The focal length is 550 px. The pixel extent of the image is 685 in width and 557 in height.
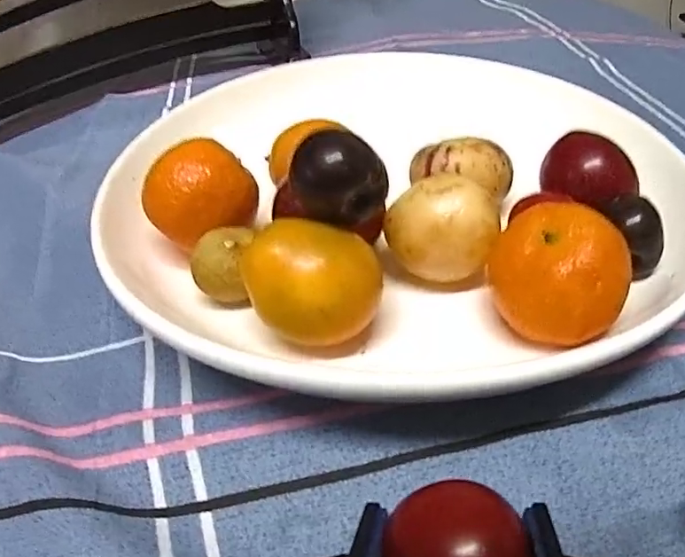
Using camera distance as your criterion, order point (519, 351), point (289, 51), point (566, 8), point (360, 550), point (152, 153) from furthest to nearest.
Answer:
1. point (566, 8)
2. point (289, 51)
3. point (152, 153)
4. point (519, 351)
5. point (360, 550)

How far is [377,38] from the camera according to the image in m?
0.414

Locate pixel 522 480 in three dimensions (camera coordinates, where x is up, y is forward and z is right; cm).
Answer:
(-5.5, 13.5, 4.8)

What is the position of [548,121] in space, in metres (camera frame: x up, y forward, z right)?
(0.088, 0.273, 0.106)

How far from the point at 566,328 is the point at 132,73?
16.33 inches

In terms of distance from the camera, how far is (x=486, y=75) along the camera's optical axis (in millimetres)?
296

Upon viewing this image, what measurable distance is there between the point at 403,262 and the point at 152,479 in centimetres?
10.5

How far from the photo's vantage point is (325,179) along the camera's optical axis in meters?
0.149

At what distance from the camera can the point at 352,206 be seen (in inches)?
6.12

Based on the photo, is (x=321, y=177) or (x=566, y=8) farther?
(x=566, y=8)

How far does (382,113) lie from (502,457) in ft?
0.687

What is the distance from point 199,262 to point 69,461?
76mm

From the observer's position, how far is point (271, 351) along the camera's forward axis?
0.166m

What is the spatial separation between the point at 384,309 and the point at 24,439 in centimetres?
13.0

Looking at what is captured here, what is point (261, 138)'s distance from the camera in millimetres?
278

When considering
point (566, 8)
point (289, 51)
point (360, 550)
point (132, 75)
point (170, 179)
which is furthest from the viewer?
point (566, 8)

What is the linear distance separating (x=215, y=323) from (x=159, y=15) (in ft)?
0.999

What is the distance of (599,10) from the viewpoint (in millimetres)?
503

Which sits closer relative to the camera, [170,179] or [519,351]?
[519,351]

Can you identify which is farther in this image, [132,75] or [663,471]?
[132,75]

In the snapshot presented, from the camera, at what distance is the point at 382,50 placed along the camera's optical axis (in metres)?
0.394

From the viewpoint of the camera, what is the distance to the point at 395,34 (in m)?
0.421

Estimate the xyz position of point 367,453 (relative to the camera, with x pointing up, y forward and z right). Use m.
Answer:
(-0.048, 0.146, 0.006)
